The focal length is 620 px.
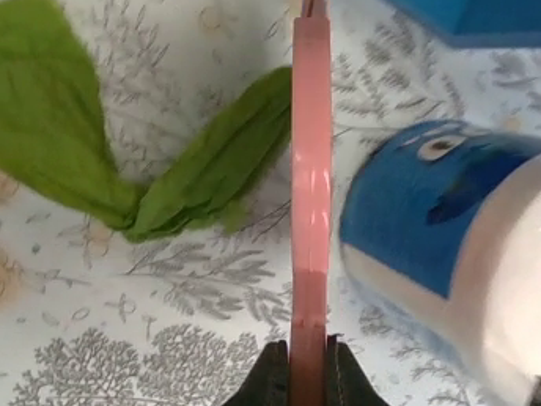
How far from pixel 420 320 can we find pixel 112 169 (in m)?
0.14

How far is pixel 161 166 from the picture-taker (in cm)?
26.7

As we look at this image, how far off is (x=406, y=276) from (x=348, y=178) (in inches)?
2.61

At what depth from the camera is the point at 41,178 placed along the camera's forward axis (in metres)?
0.25

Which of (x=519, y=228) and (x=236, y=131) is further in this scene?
(x=236, y=131)

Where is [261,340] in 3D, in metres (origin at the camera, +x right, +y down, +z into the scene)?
(-0.004, 0.068, 0.303)

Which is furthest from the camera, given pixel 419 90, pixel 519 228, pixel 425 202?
pixel 419 90

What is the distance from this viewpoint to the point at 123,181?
10.01 inches

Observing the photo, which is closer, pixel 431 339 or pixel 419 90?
pixel 431 339

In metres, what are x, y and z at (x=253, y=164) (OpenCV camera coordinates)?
(-0.007, -0.017, 0.279)

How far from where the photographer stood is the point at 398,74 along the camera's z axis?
0.30m

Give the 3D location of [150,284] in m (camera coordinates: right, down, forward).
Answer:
(-0.053, 0.036, 0.275)

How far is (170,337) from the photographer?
28.4cm

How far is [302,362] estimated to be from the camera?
13.3 cm

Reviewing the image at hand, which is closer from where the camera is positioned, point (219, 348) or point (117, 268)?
point (117, 268)

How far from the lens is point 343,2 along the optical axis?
0.932ft

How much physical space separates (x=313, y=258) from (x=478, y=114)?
20.6cm

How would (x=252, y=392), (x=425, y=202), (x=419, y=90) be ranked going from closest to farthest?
(x=252, y=392) → (x=425, y=202) → (x=419, y=90)

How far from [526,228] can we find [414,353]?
0.15 meters

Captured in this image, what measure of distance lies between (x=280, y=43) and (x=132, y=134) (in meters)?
0.07

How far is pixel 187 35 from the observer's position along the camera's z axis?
0.858ft

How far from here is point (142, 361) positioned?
0.921ft

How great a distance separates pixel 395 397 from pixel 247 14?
0.722ft
